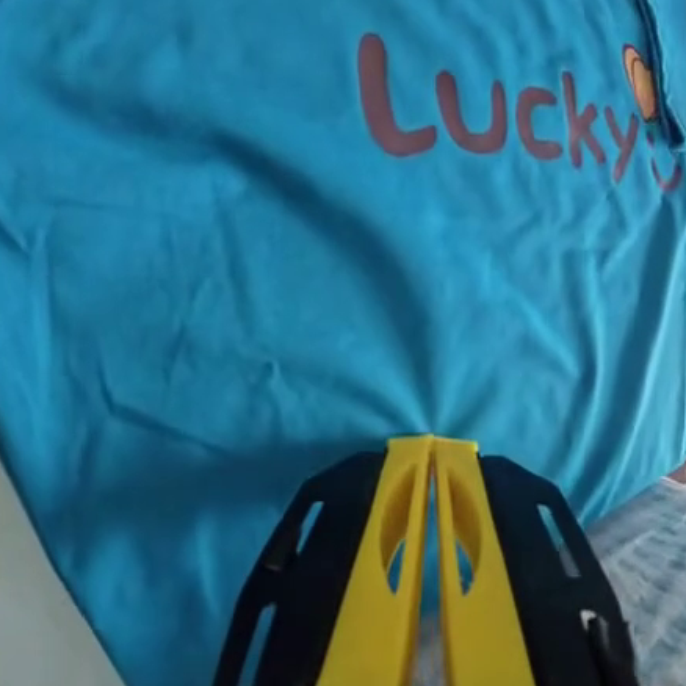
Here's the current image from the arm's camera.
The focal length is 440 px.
### dist pixel (127, 473) to pixel (646, 218) in mm? Roughly is fine.
296

### Estimate the distance from the camera to pixel (403, 75). Measure in mm. Roughly is fine.
168

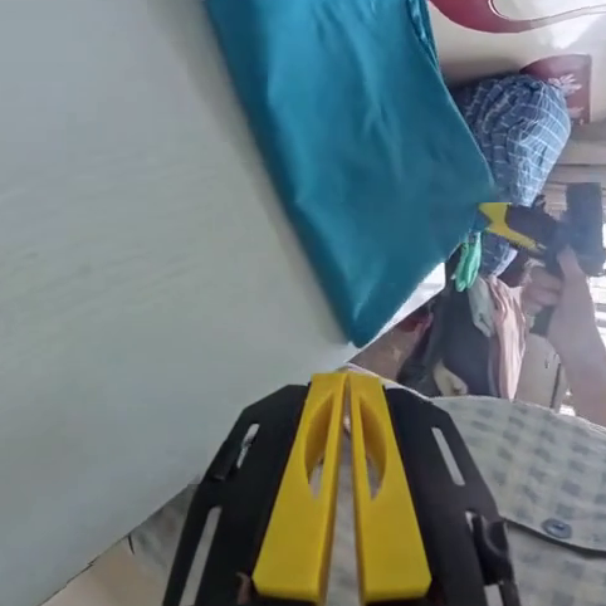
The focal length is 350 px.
### dist pixel (294, 522) to pixel (298, 572) in mm? Roughly is fine.
12

### Estimate the distance from the camera to pixel (516, 484). Measure in mm. Roughly is fine.
191

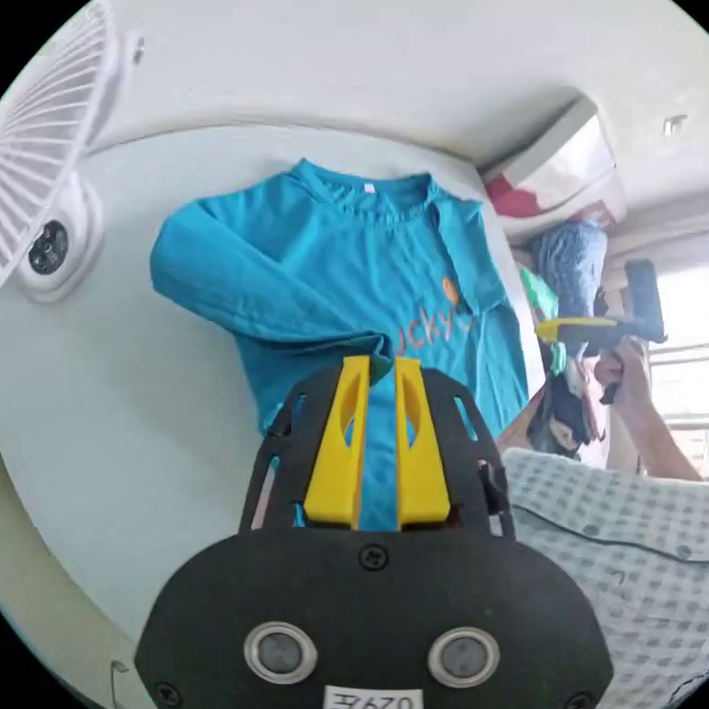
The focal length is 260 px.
### dist pixel (232, 200) to pixel (562, 423) in mm? Roughly is fine.
1270

### Estimate the distance from the camera to pixel (366, 219). Measure in mm. Roughly is fine.
341

